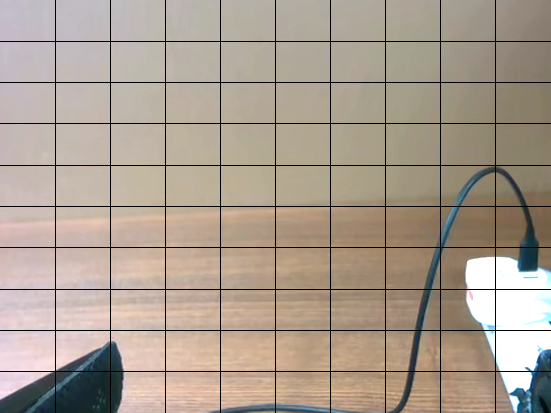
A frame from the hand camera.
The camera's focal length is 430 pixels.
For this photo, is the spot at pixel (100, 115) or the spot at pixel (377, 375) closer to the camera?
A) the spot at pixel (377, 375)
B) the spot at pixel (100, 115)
A
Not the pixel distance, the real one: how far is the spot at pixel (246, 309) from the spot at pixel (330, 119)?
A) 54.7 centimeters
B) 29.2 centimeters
B
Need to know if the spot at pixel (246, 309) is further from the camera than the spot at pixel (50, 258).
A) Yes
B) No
B
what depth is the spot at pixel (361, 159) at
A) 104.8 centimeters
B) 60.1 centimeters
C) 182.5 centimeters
B
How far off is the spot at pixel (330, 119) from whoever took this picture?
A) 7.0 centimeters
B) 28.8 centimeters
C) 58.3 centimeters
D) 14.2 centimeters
C
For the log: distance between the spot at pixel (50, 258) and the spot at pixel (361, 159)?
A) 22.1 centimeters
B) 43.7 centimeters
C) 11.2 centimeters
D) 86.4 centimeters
B
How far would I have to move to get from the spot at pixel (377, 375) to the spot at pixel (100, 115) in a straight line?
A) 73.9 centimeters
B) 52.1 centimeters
B
